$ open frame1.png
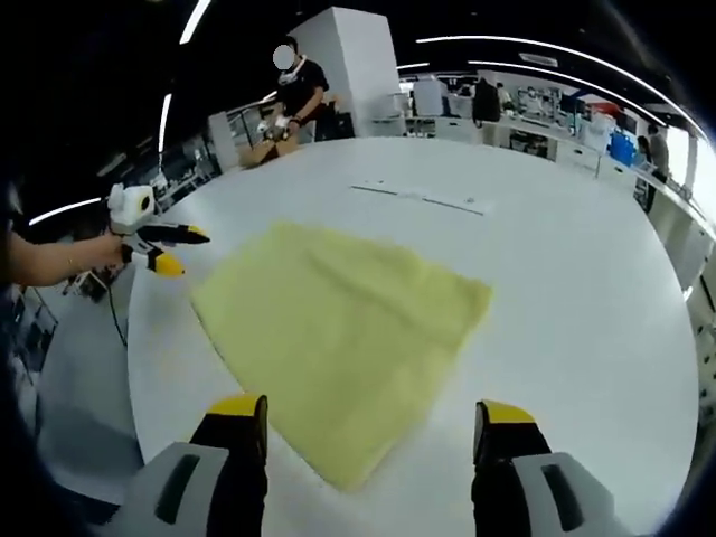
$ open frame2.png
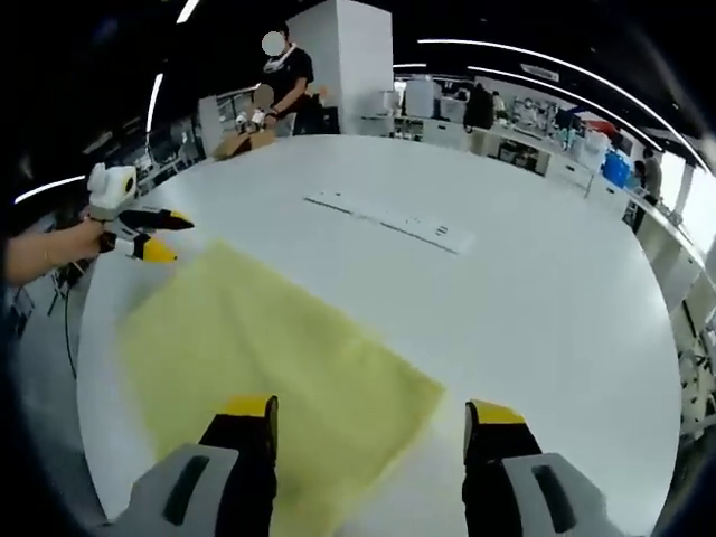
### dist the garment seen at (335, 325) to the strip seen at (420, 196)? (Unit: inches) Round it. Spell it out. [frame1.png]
Twelve inches

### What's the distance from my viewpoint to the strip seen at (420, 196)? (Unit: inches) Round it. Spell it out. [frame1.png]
Fifteen inches

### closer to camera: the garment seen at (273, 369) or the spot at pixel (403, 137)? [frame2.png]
The garment seen at (273, 369)

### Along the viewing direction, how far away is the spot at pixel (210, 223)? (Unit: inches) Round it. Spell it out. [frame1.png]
Twenty-one inches

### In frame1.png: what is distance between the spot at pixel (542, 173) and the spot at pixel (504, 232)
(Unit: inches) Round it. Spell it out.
Fifteen inches

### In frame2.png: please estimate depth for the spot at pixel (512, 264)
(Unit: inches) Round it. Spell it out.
Ten inches

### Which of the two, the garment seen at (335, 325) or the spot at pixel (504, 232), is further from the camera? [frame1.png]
The spot at pixel (504, 232)

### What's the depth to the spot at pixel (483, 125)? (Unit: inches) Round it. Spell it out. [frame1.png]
Sixty-four inches

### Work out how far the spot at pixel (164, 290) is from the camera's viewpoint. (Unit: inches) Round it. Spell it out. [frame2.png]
Nine inches

